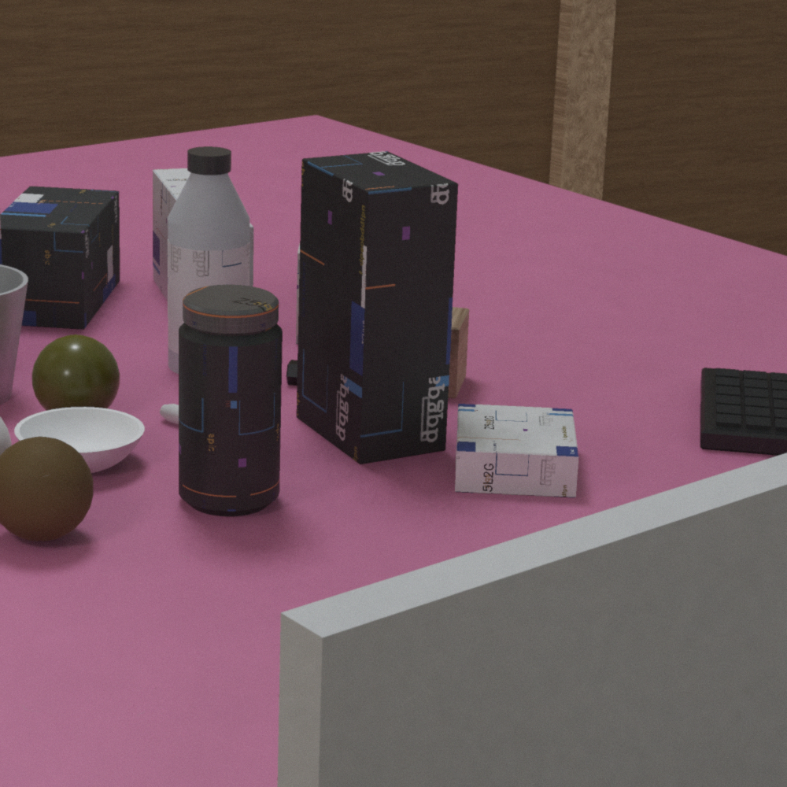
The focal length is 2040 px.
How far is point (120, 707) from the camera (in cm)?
97.5
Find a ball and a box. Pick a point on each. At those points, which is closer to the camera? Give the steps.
Ball: pixel (43, 489), depth: about 112.0 cm
Box: pixel (516, 451), depth: about 123.5 cm
Comparison: 112.0 < 123.5
Answer: ball
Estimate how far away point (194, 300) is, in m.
1.168
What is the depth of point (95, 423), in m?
1.291
